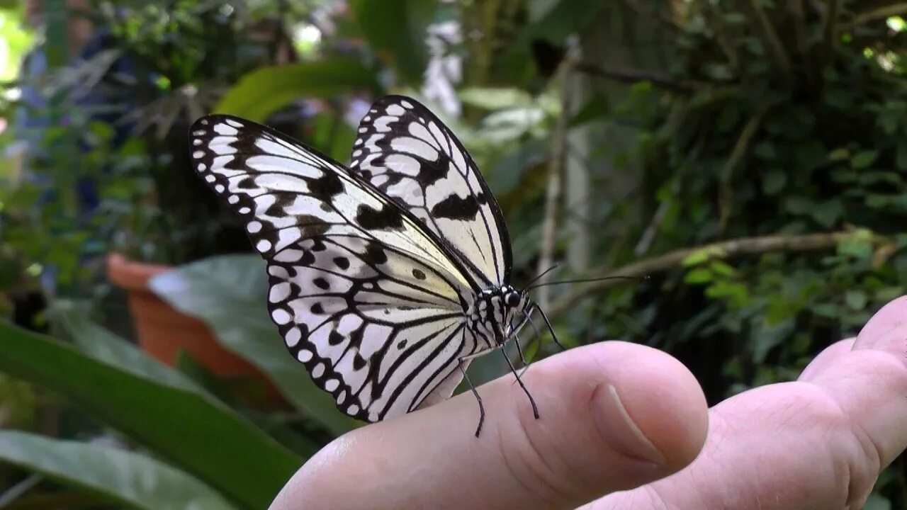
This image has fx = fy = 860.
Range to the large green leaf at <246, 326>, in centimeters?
66.0 centimeters
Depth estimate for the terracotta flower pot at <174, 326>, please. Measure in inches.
34.6 inches
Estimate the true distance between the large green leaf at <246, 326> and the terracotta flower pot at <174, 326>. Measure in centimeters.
25.4 centimeters
